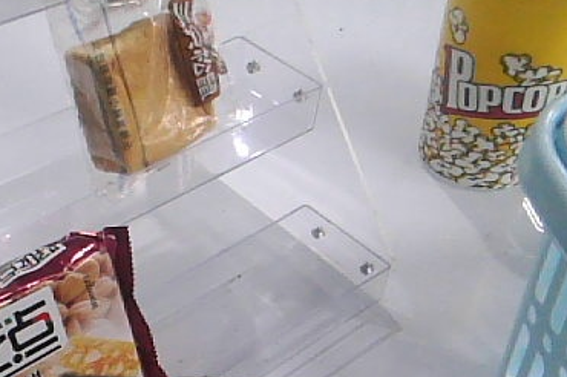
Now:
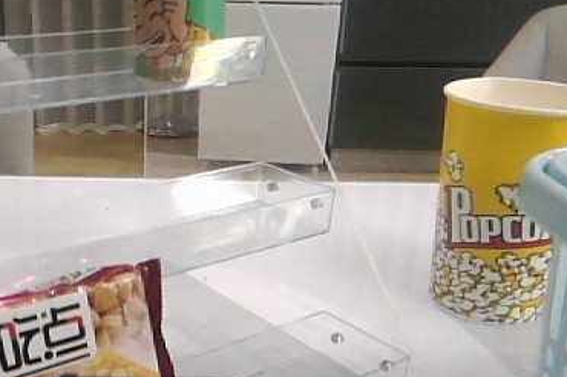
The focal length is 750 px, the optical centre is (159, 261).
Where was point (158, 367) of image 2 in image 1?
[132, 333]
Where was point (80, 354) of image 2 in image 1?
[51, 348]
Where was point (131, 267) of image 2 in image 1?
[97, 244]
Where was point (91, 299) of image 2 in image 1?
[56, 293]
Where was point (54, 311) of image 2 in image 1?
[18, 315]
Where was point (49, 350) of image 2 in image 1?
[18, 353]
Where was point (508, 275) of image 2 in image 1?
[502, 144]
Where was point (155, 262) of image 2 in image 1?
[123, 230]
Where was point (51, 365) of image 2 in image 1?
[21, 366]
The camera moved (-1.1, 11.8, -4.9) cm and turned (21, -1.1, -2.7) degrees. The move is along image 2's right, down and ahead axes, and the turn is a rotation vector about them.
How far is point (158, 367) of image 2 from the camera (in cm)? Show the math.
In image 1: (132, 333)
Lens distortion: small
Without the rotation = (132, 333) rotated by (-21, 1.1, 2.7) degrees = (134, 633)
Shift in y = 633 - 367 = 266 px
Pixels from centre = 633 - 261 = 372 px
Depth = (focal length · move down - pixels from centre · move ahead) / shift = (750 · 11.8 - 372 · (-4.9)) / 266 = (8850 - (-1822.8)) / 266 = 10672.8 / 266 = 40.1 cm
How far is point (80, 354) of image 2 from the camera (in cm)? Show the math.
In image 1: (51, 348)
Lens distortion: small
Without the rotation = (51, 348) rotated by (-21, 1.1, 2.7) degrees = (42, 647)
Shift in y = 647 - 354 = 293 px
Pixels from centre = 647 - 261 = 386 px
Depth = (focal length · move down - pixels from centre · move ahead) / shift = (750 · 11.8 - 386 · (-4.9)) / 293 = (8850 - (-1891.4)) / 293 = 10741.4 / 293 = 36.7 cm
